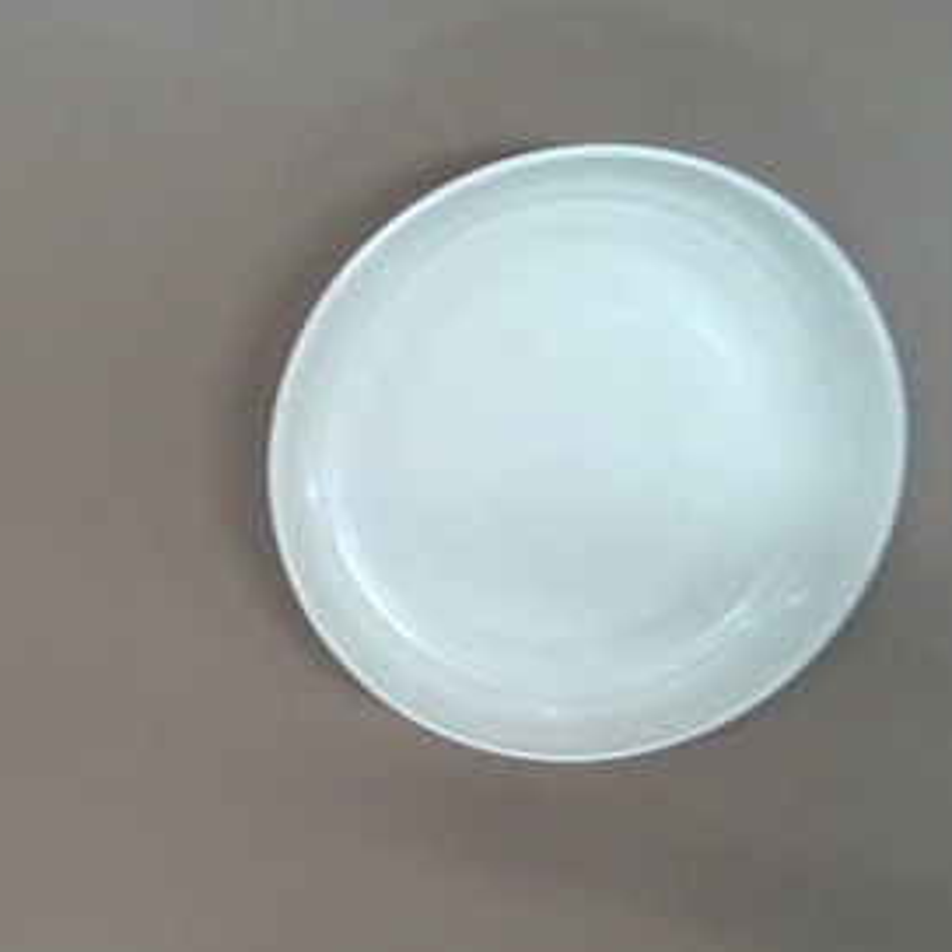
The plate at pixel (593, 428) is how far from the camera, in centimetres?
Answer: The depth of the plate at pixel (593, 428) is 44.4 centimetres.
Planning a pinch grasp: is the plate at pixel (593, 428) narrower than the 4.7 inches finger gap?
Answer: No
